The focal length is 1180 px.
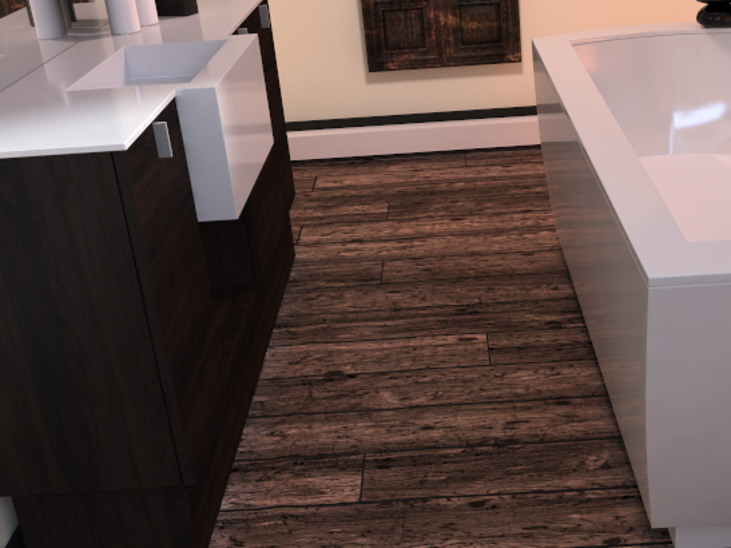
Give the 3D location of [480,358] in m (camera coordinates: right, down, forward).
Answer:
(0.30, 0.22, 3.05)

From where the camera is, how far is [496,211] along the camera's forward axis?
420 centimetres

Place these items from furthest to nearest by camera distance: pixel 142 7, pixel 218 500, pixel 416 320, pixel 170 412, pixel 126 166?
1. pixel 416 320
2. pixel 142 7
3. pixel 218 500
4. pixel 170 412
5. pixel 126 166

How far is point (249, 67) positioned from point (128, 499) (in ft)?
3.33

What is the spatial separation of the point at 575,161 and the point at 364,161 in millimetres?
2437

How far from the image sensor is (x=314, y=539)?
235 centimetres

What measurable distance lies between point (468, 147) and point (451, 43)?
1.45ft

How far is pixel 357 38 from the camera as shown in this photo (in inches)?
198

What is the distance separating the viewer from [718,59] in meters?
3.58

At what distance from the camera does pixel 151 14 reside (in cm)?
311

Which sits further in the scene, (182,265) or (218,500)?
(218,500)

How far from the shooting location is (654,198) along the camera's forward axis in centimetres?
205

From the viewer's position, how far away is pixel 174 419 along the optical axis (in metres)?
2.12

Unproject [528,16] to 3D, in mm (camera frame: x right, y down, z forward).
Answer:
(684, -1076, 4964)

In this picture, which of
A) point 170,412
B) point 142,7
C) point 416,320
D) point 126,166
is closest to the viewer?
point 126,166

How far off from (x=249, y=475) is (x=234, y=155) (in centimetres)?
71

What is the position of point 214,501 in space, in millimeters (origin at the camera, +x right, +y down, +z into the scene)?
(-309, 468, 2440)

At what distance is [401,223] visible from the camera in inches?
164

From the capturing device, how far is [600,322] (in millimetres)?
2457

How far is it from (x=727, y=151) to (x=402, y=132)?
1664 millimetres

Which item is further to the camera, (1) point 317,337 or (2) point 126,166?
(1) point 317,337

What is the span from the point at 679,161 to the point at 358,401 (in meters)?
1.35
